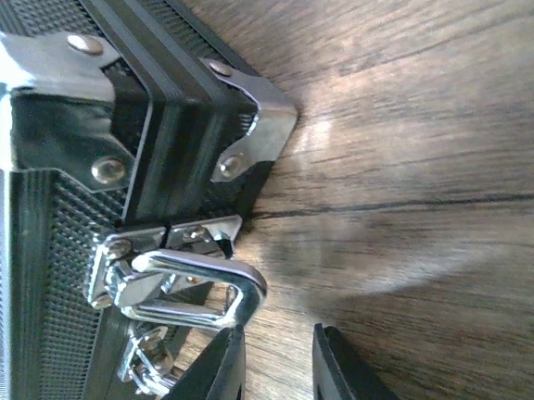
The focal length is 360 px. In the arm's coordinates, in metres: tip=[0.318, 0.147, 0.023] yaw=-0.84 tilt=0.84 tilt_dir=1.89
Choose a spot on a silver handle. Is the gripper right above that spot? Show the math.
Silver handle: at (235, 273)
Going straight down, the gripper lands at: (306, 335)
Gap right in the picture ≈ -0.003 m
Gap up in the picture ≈ 0.022 m
Picture right, in the arm's axes = (cos(yaw), sin(yaw)) = (cos(-0.84), sin(-0.84)) = (0.667, -0.745)
Picture up, in the arm's axes = (-sin(yaw), cos(yaw)) = (0.745, 0.667)
Move = gap right × picture right + gap up × picture up = -0.003 × (0.667, -0.745) + 0.022 × (0.745, 0.667) = (0.014, 0.017) m
New position = tip + move = (0.318, 0.147) + (0.014, 0.017) = (0.332, 0.164) m
Distance to move = √(0.014² + 0.017²) = 0.022 m
Lined up (within 0.02 m)? 0.022 ≥ 0.02, so no
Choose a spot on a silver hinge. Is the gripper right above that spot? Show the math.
Silver hinge: at (141, 266)
Going straight down, the gripper lands at: (306, 335)
Gap right in the picture ≈ -0.017 m
Gap up in the picture ≈ 0.025 m
Picture right, in the arm's axes = (cos(yaw), sin(yaw)) = (cos(-0.84), sin(-0.84)) = (0.667, -0.745)
Picture up, in the arm's axes = (-sin(yaw), cos(yaw)) = (0.745, 0.667)
Move = gap right × picture right + gap up × picture up = -0.017 × (0.667, -0.745) + 0.025 × (0.745, 0.667) = (0.007, 0.029) m
New position = tip + move = (0.318, 0.147) + (0.007, 0.029) = (0.325, 0.176) m
Distance to move = √(0.007² + 0.029²) = 0.030 m
Lined up (within 0.02 m)? 0.030 ≥ 0.02, so no
